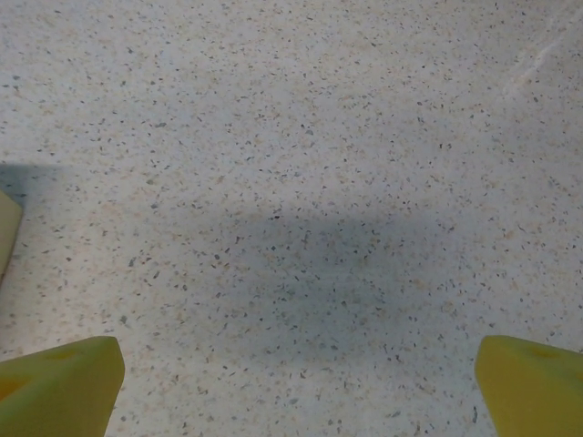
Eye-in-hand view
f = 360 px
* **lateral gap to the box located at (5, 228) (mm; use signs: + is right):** -160
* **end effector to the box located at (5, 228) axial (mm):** 104
